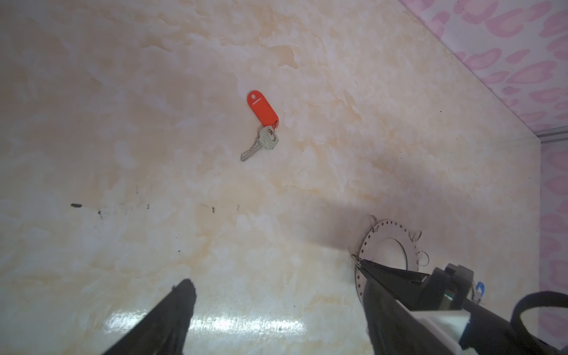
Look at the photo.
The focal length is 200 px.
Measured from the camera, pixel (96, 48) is 18.0 centimetres away.
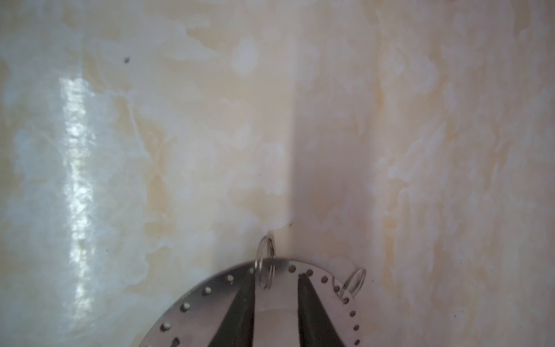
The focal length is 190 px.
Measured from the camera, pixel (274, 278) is 10.9 centimetres away.
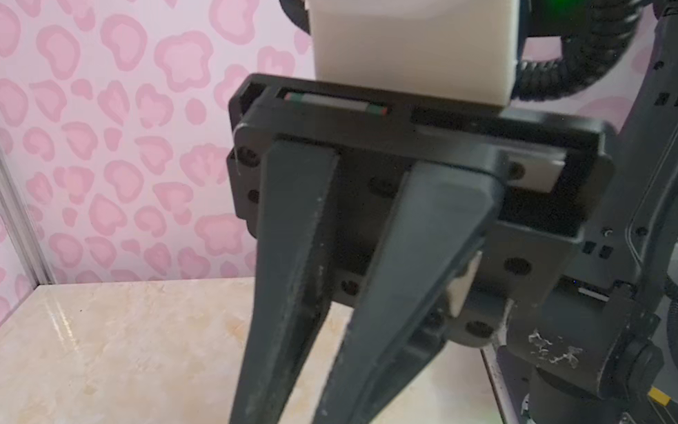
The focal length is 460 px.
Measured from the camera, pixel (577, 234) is 14.1 centimetres away.
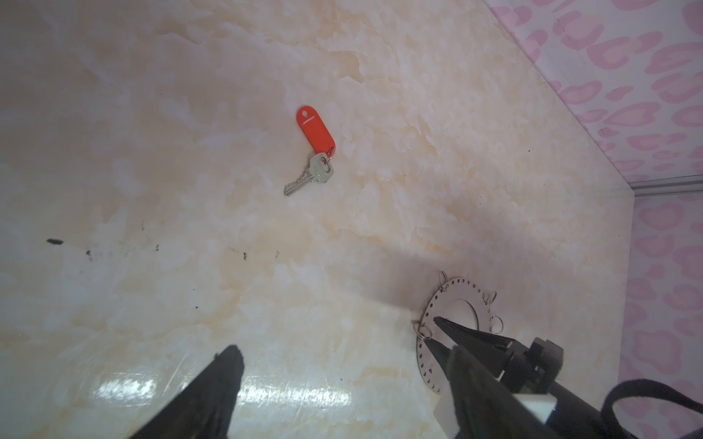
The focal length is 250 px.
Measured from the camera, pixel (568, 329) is 46.0 centimetres away.
